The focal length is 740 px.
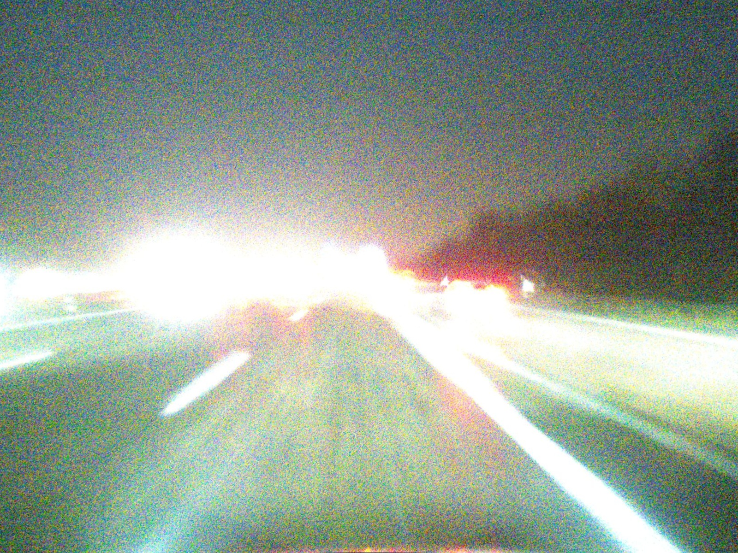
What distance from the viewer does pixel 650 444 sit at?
21.9 feet

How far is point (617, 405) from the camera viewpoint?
28.3 feet

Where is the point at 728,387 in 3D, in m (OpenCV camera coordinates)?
(4.99, 1.47, 10.34)

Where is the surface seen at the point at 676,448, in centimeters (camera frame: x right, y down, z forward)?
(268, 143, 650)

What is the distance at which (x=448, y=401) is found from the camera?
875 cm

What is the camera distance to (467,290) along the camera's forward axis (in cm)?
2397

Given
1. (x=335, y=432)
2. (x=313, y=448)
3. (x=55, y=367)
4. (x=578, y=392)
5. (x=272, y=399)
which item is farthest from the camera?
(x=55, y=367)

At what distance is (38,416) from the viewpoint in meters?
7.84

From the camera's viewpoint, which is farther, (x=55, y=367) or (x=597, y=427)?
(x=55, y=367)

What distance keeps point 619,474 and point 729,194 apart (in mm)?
43183

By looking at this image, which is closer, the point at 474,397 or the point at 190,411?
the point at 190,411

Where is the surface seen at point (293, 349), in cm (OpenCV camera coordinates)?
(-150, 138, 1482)

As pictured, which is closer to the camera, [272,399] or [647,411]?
[647,411]

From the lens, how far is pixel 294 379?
10.6 metres

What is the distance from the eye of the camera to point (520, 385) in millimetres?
10129

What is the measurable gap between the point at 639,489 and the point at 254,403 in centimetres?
472

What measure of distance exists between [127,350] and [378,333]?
6.75m

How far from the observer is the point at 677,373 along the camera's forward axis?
39.4 feet

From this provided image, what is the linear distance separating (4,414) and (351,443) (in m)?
3.95

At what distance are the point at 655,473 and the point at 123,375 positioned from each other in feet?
25.1

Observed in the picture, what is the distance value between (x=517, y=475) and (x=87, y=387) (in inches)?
247

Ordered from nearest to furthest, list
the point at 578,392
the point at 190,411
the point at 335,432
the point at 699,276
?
the point at 335,432, the point at 190,411, the point at 578,392, the point at 699,276

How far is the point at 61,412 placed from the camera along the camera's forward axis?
8050mm
